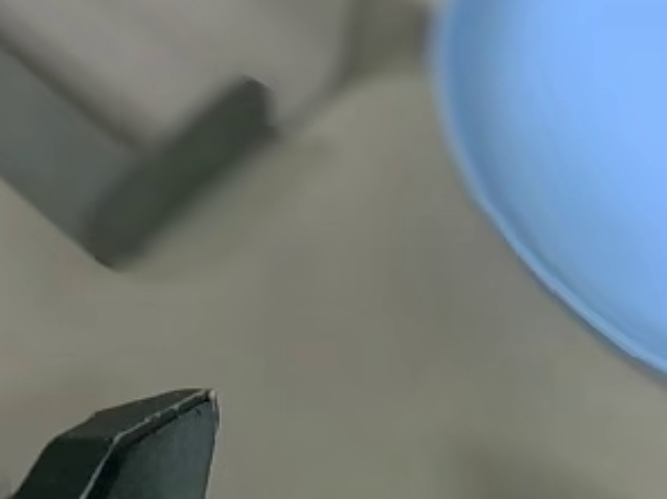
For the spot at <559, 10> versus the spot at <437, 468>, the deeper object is the spot at <559, 10>.
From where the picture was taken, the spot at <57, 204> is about 21.9 cm away.
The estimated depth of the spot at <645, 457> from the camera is 18.3 cm.
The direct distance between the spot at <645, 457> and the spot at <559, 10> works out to 12.8 cm.
